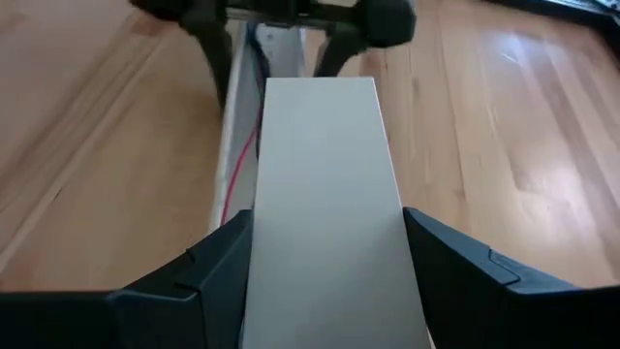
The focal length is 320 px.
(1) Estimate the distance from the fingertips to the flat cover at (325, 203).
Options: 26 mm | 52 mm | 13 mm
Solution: 13 mm
